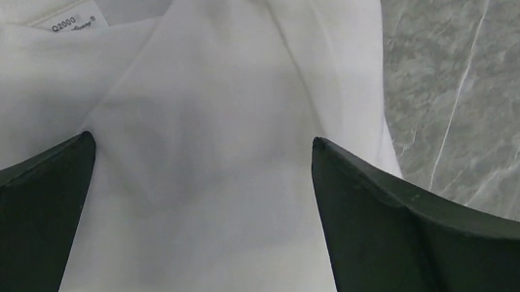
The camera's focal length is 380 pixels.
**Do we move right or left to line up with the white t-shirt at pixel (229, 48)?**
right

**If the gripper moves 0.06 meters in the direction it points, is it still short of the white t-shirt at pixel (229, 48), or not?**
nope

